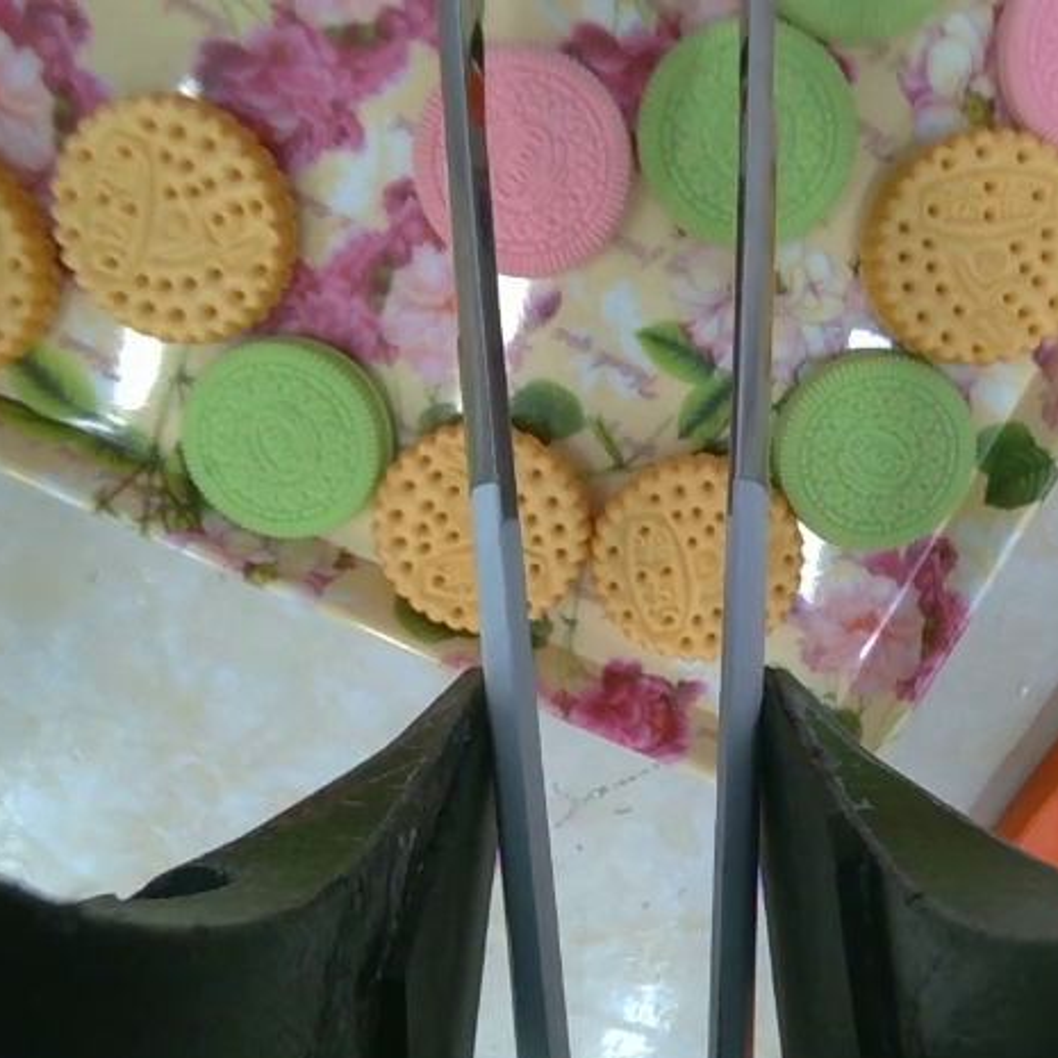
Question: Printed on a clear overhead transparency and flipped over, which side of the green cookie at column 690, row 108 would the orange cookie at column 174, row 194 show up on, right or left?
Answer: Right.

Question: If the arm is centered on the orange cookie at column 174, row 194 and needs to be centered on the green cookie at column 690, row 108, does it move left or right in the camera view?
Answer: Right.

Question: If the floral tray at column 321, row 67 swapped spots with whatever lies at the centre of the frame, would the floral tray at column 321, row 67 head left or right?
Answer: Right.

